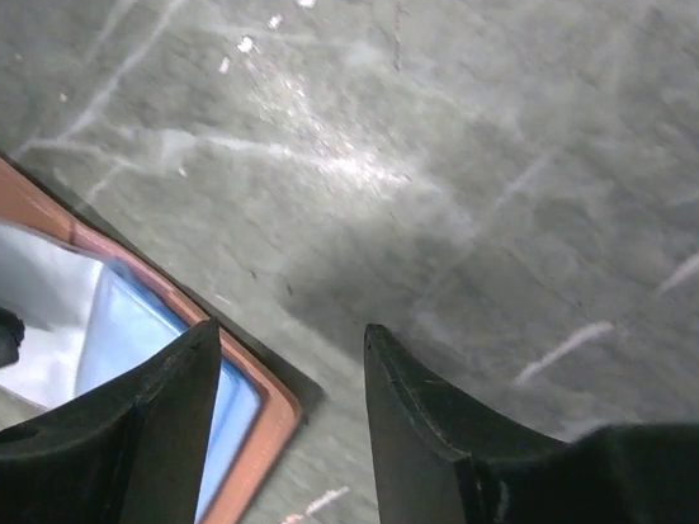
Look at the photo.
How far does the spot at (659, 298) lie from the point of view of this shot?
The camera is 4.7 inches from the spot at (659, 298).
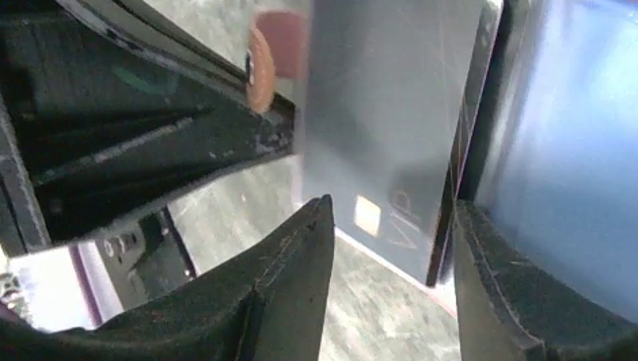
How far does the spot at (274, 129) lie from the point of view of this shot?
The camera is 7.2 inches from the spot at (274, 129).
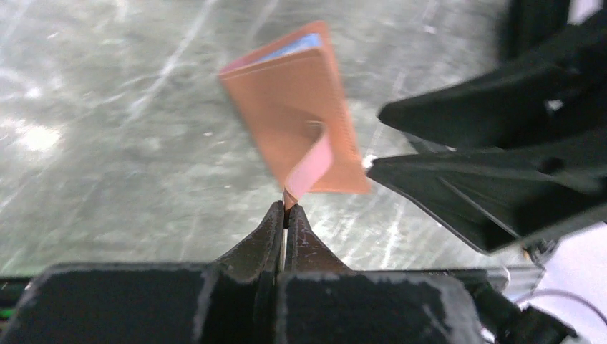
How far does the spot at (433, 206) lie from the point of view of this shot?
The camera is 6.7 inches from the spot at (433, 206).
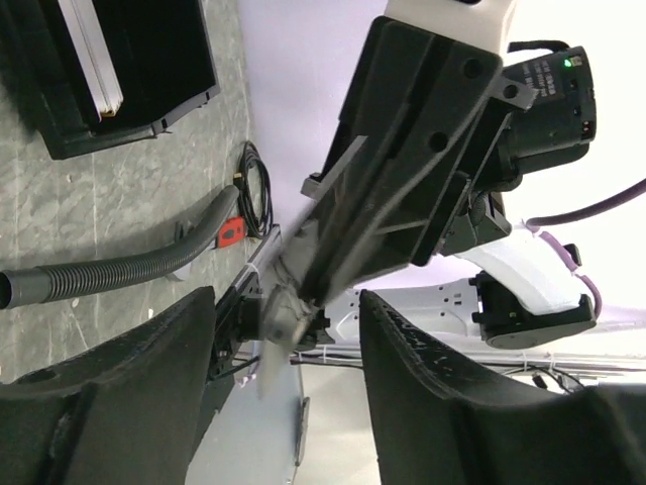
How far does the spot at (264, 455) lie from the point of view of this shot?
The camera is 30.7 inches from the spot at (264, 455).
